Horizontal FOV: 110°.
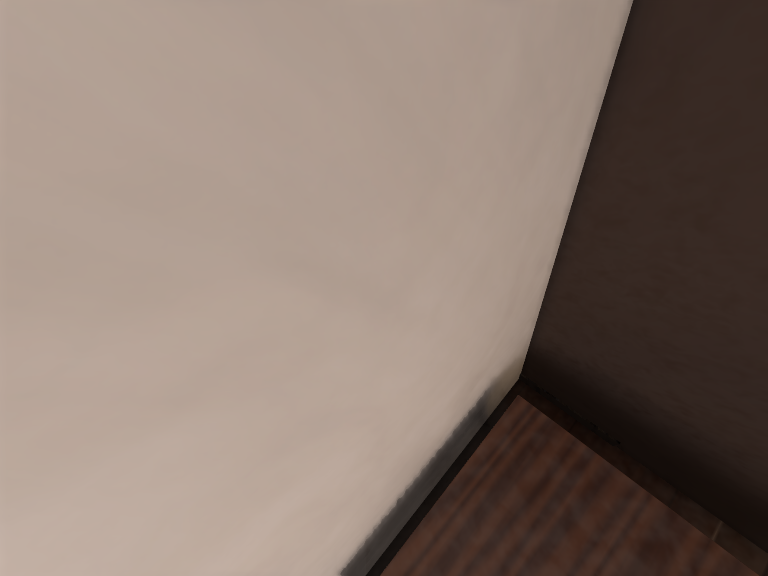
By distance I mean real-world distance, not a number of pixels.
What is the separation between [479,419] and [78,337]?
1.521 m

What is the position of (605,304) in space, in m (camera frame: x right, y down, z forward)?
(0.616, 0.046, 0.754)

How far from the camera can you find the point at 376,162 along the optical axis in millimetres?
212

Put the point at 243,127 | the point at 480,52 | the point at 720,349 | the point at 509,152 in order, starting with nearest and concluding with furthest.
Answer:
the point at 243,127
the point at 480,52
the point at 509,152
the point at 720,349

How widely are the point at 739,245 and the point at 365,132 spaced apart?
26.11 inches

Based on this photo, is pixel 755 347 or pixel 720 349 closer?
pixel 755 347

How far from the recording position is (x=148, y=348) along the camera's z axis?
0.167m

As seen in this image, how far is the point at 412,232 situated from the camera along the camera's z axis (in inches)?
11.19

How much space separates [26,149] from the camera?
104 mm

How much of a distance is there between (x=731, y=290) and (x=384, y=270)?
0.690 m

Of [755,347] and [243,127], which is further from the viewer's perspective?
[755,347]

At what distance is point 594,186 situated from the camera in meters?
0.554

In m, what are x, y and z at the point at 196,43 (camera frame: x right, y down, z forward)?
(-0.083, -0.108, 0.120)

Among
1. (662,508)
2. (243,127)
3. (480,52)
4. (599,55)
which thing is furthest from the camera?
(662,508)

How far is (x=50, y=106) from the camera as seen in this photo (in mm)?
103

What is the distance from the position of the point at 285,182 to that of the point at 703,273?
2.510 feet

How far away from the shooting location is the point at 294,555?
20.66 inches

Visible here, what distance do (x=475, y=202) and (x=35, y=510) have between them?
447 millimetres

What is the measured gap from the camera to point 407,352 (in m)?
0.419

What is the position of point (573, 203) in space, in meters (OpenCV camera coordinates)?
(0.428, -0.191, 0.613)

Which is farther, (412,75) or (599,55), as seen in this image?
(599,55)

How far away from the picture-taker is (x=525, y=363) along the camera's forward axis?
143.7cm

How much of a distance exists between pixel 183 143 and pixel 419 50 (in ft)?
0.548
